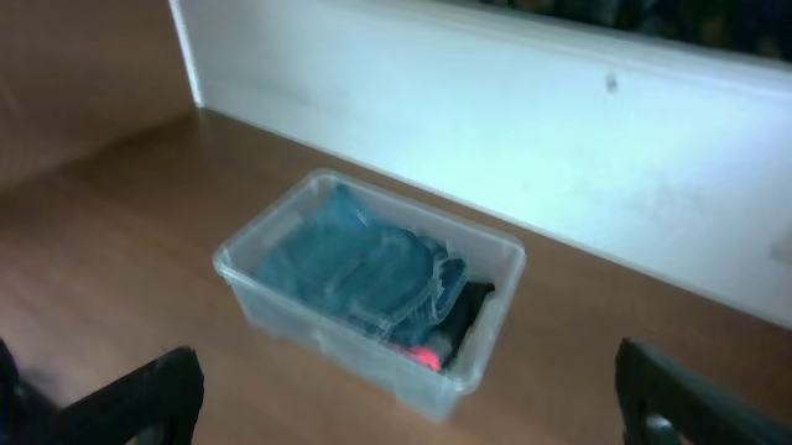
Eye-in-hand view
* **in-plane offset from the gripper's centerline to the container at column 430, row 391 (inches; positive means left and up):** [-2, -13]
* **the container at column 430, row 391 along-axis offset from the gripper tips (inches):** 11
